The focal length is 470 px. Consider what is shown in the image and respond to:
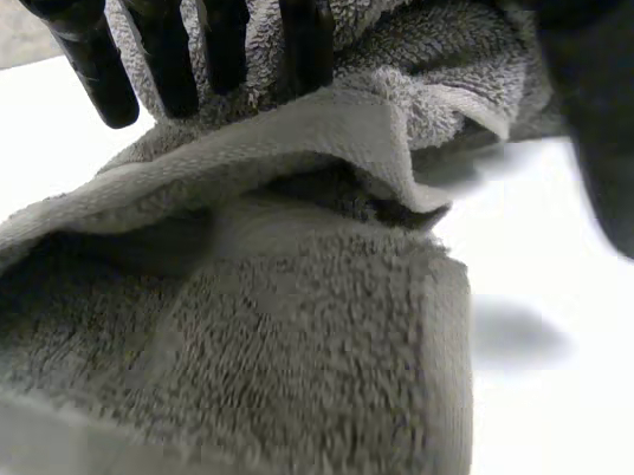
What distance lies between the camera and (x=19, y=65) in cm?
56.1

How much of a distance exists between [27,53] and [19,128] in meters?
0.21

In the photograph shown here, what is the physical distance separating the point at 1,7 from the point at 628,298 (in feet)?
2.20

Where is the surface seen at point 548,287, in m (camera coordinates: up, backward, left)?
(-0.028, -0.253, -0.127)

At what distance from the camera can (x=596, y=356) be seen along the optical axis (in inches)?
8.96

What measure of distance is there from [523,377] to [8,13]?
2.114ft

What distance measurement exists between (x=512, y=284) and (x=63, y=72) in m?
0.51

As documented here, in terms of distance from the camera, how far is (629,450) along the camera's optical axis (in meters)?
0.20

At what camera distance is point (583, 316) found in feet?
0.79

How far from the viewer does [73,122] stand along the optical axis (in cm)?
41.3

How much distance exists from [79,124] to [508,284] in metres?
0.37

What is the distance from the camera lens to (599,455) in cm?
19.7

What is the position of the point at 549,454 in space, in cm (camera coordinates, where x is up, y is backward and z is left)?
(-9.3, -19.7, -10.0)

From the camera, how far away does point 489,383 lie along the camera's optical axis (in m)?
0.22

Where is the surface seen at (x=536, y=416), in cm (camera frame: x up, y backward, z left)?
(-8.2, -20.9, -10.0)

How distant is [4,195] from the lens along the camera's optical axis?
13.17 inches

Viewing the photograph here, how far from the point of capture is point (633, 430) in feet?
0.67
